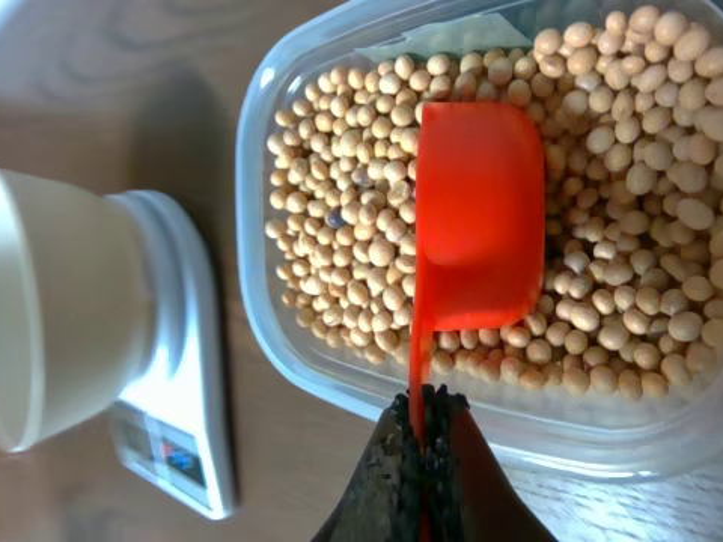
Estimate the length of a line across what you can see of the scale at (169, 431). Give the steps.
Real size ≈ 21.9 cm
Edges: (148, 191), (175, 497)
Apparent size = √((175 - 148)² + (497 - 191)²) = 307 px
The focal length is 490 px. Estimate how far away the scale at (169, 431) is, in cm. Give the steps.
Distance from the camera = focal length × real size / apparent size = 490 × 21.9 / 307 = 35.0 cm
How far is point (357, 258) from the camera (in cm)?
16.5
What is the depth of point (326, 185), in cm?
16.7
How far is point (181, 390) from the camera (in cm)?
31.5
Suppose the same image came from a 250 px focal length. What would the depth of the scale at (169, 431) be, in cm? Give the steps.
Distance from the camera = focal length × real size / apparent size = 250 × 21.9 / 307 = 17.8 cm
